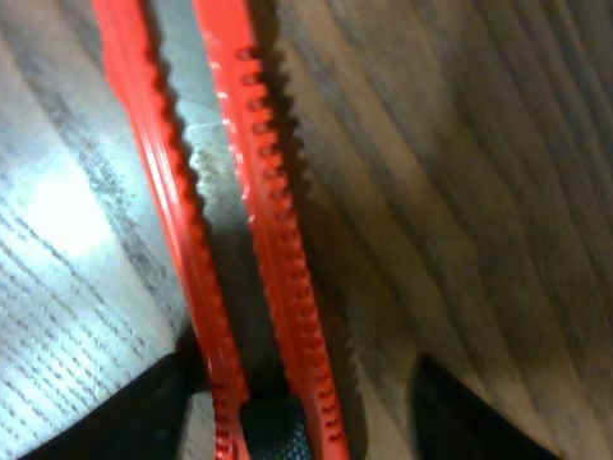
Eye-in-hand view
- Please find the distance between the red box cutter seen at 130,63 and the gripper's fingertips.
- 0.072 m
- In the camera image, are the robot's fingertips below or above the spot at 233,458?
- above
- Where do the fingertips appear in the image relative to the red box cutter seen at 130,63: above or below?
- below
